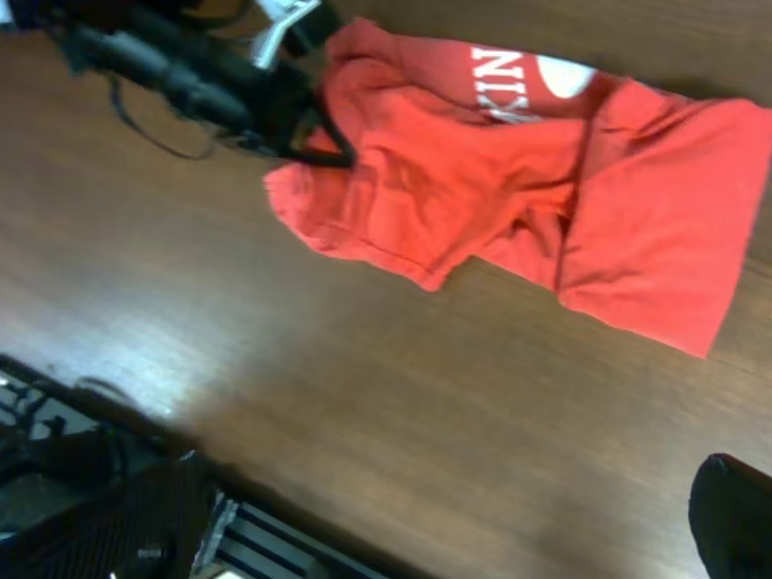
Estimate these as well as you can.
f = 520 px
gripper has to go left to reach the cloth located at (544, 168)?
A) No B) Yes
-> A
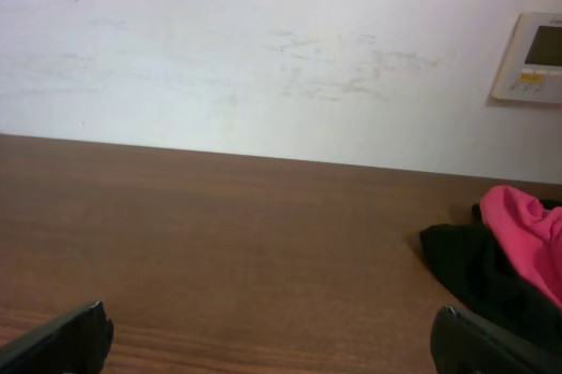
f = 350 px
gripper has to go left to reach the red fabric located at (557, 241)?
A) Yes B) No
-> B
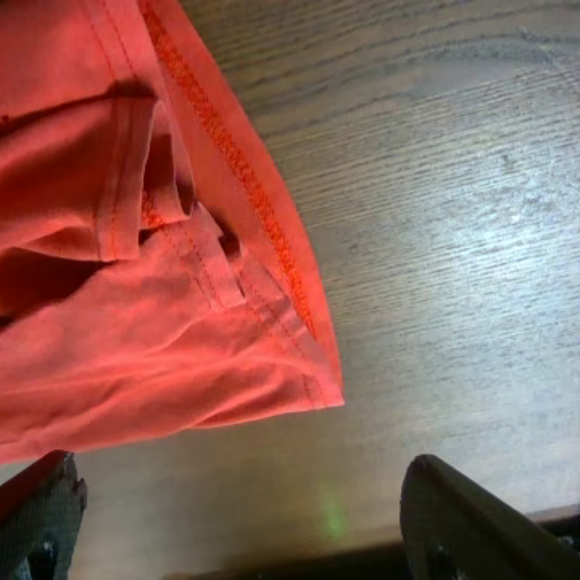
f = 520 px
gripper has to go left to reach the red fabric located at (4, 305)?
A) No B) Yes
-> B
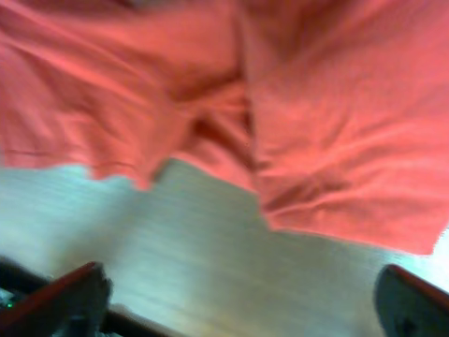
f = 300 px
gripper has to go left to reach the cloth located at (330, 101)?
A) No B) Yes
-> A
